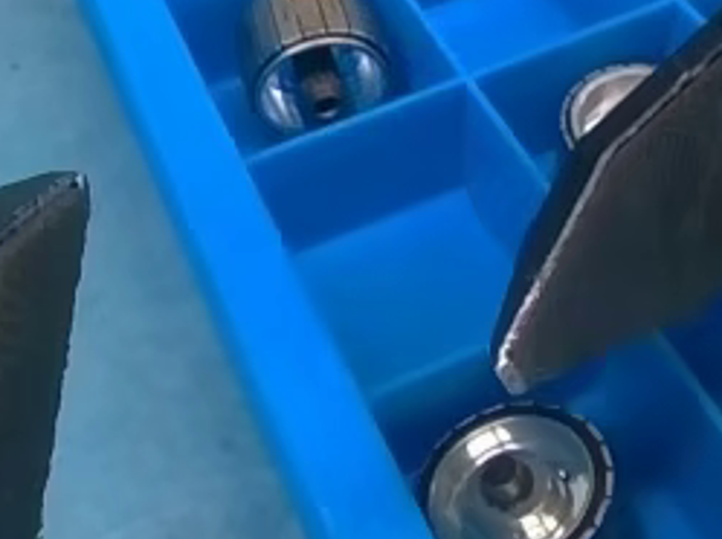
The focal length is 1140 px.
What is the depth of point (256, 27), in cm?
26.7
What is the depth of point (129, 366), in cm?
24.3
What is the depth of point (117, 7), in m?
0.241
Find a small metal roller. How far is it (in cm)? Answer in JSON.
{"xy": [317, 59], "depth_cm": 26.1}
